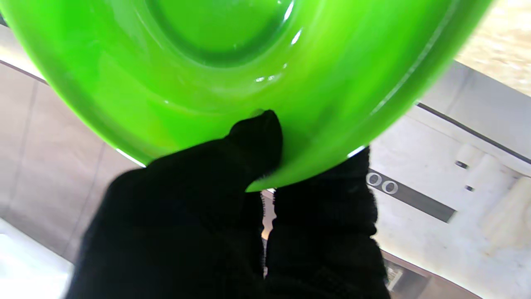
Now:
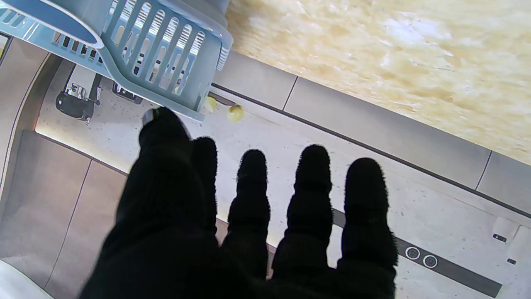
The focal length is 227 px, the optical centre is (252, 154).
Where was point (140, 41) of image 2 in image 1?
out of view
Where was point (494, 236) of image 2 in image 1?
[457, 163]
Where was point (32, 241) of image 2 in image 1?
out of view
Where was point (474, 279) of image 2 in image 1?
[430, 204]
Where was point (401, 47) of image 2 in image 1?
out of view
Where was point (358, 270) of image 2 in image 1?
on the gripper
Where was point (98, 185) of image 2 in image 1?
[47, 108]
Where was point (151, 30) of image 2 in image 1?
out of view
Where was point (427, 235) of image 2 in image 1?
[390, 161]
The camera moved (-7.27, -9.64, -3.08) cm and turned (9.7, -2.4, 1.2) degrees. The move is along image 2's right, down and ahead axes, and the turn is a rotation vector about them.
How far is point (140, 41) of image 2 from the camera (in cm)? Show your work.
In image 1: out of view, so can't triangulate
Estimated depth ≈ 31.4 cm
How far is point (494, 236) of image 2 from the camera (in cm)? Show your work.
In image 1: (457, 163)
Lens distortion: too large to triangulate
Estimated depth ≈ 52.4 cm
